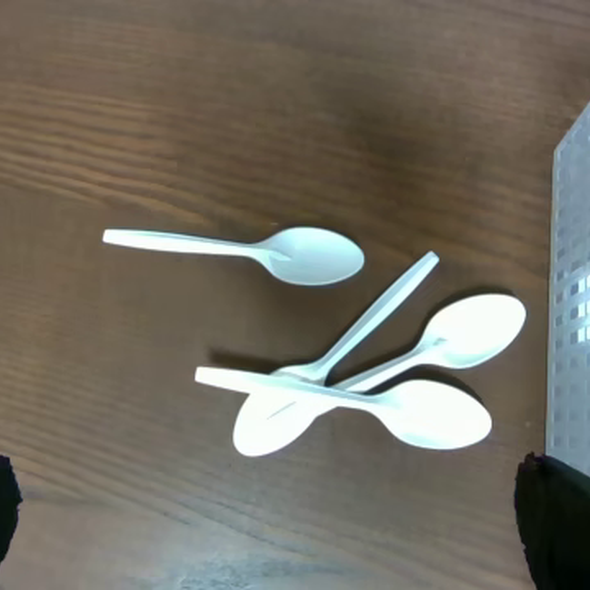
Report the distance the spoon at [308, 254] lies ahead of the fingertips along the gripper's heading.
Roughly 9.4 in.
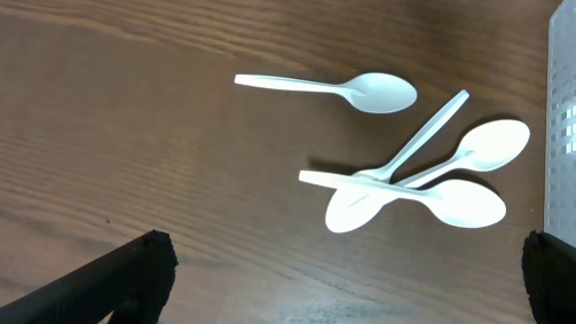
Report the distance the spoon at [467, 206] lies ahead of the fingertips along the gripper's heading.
Roughly 6.8 in.
